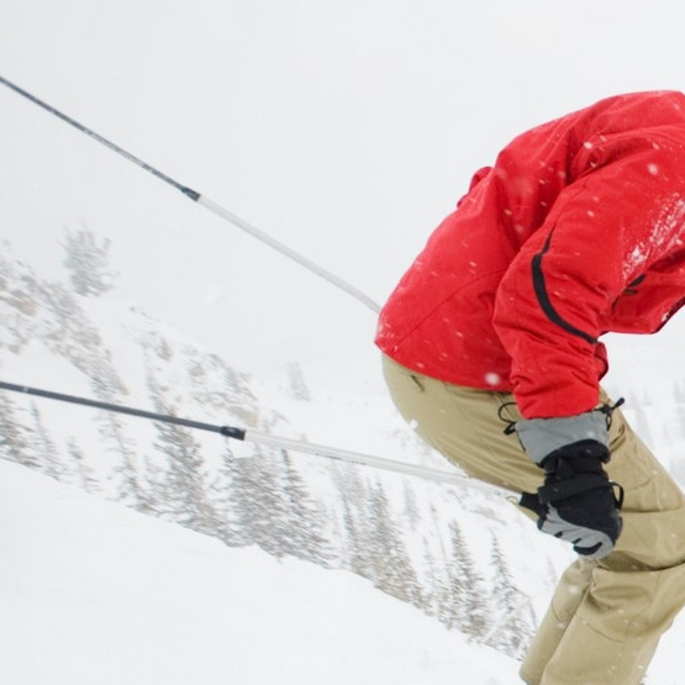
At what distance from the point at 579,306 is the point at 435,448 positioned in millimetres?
1065

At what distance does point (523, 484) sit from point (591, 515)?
613 mm

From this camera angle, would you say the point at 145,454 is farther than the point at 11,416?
Yes

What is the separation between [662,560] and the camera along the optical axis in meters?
3.27

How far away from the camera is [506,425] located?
3.30m

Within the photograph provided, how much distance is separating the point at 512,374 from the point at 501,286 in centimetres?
31

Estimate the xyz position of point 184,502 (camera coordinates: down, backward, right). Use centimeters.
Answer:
(939, -5051, -914)

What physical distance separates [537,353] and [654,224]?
611 mm

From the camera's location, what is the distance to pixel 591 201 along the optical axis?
2.85m

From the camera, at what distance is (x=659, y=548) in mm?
3262

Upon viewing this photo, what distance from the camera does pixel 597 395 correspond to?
2.84 m

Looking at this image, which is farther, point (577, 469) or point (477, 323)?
point (477, 323)

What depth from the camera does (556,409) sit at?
2.74 metres

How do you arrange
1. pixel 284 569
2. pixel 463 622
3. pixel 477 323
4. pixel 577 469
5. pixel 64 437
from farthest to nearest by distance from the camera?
pixel 64 437, pixel 463 622, pixel 284 569, pixel 477 323, pixel 577 469

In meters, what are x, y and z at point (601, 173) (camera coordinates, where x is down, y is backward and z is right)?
(-0.58, -2.93, 0.89)

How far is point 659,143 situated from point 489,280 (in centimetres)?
77

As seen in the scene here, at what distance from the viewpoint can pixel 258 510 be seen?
43.5m

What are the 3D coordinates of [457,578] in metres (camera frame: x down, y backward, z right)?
(11.93, -41.92, 5.76)

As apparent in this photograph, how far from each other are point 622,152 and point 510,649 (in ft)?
162

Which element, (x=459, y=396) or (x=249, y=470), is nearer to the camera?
(x=459, y=396)

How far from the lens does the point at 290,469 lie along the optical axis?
153 ft

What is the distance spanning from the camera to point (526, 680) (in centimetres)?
366

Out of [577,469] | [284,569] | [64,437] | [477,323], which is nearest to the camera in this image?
[577,469]
